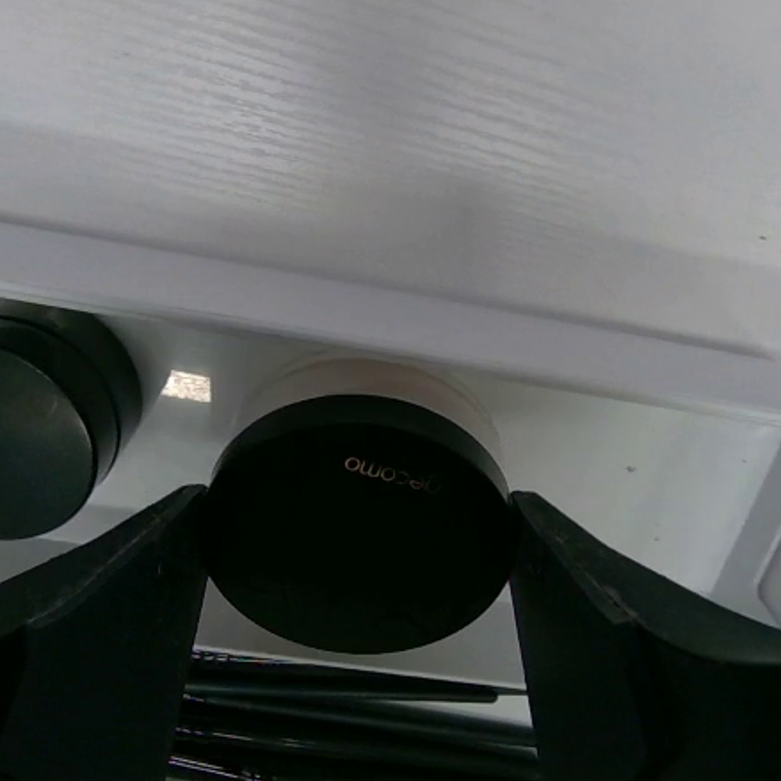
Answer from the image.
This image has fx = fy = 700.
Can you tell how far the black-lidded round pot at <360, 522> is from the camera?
It's about 137 millimetres away.
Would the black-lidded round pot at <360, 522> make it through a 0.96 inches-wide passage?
no
